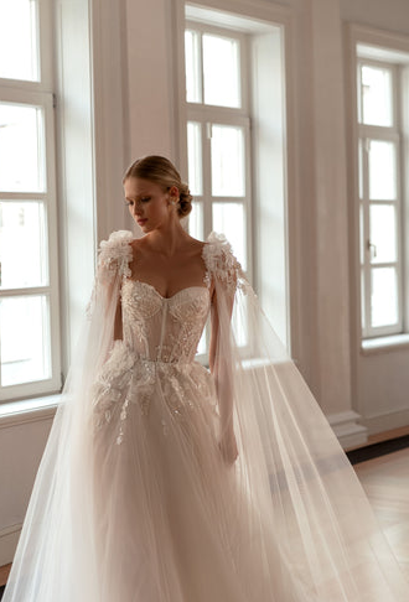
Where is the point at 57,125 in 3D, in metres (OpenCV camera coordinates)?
(-0.71, -0.85, 5.33)

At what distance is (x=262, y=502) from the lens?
126 inches

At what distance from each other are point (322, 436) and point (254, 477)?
0.26 m

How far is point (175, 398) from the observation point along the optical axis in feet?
10.1

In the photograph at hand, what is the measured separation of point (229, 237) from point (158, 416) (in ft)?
12.2

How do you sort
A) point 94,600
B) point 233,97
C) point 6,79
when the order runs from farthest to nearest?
1. point 233,97
2. point 6,79
3. point 94,600

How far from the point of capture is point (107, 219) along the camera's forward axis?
5289 millimetres

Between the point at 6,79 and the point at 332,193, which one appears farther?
the point at 332,193

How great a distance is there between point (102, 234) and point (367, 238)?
3.32m

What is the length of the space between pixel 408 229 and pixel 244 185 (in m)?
2.27

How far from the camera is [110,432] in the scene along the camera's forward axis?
3055mm

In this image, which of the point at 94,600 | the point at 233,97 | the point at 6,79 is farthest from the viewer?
the point at 233,97

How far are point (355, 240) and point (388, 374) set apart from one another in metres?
1.10

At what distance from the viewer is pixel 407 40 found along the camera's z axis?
811 cm

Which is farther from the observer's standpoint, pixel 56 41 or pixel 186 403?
pixel 56 41

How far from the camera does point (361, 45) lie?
298 inches

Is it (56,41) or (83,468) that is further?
(56,41)

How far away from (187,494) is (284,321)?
3918 mm

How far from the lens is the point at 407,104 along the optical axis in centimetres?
858

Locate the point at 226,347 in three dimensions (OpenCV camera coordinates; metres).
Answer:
(0.06, 0.14, 3.22)

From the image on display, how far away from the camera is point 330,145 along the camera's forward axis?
23.5 ft

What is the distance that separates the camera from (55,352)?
530cm

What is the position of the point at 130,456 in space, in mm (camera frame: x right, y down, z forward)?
(-204, 429, 2993)
